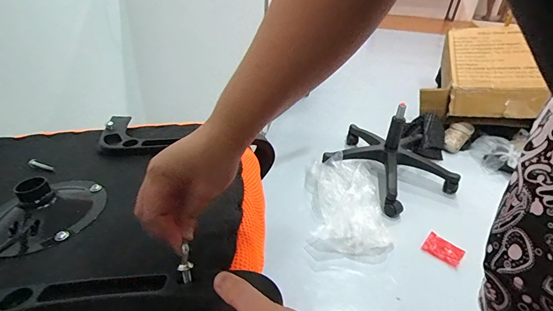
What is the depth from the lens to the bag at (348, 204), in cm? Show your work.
Opposite edges: (342, 154), (342, 254)
Actual size parallel to the image plane ≈ 33.0 cm
Apparent size = 254 − 154 = 100 px
Focal length ≈ 340 px
Depth = focal length × actual size ÷ apparent size = 340 × 33.0 ÷ 100 = 112.2 cm
